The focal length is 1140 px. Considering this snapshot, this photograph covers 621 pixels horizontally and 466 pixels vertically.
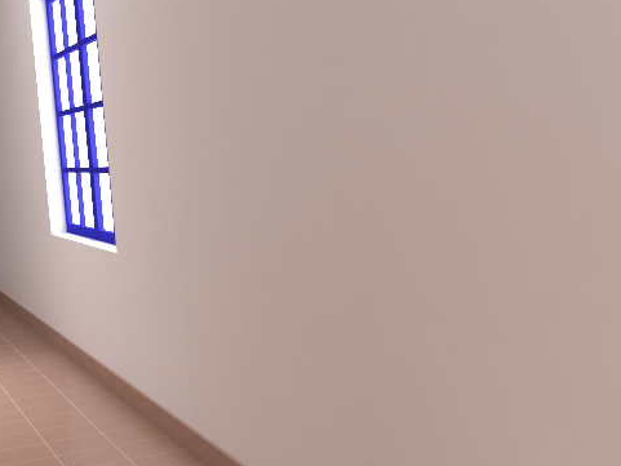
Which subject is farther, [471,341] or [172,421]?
[172,421]

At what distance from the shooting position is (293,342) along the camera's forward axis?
331 cm

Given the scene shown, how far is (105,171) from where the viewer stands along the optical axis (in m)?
5.78

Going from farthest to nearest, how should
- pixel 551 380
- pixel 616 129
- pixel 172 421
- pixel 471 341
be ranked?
pixel 172 421 > pixel 471 341 > pixel 551 380 > pixel 616 129

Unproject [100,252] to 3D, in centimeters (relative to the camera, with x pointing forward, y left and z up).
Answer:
(564, 104, -10)

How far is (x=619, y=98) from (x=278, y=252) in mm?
1634

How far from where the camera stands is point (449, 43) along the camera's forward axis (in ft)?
7.59

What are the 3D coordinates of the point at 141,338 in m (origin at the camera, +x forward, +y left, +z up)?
(5.03, 0.74, -0.46)

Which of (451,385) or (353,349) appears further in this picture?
(353,349)

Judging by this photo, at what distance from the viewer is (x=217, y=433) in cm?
411

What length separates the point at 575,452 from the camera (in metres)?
2.07

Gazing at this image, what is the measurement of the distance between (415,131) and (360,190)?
0.33 meters

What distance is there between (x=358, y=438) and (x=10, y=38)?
5378 mm

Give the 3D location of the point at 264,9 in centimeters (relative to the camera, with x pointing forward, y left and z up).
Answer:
(324, 13, 64)

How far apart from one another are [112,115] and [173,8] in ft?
3.74

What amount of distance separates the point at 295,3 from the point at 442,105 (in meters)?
0.81

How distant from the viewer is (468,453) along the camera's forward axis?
7.99ft

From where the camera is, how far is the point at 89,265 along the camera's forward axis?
19.4ft

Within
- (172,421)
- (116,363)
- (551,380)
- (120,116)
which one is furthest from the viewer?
(116,363)

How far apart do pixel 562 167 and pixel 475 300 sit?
1.39ft

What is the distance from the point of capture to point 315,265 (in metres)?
3.09

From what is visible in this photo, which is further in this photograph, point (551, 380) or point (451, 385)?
point (451, 385)

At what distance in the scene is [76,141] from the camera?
6.47 metres
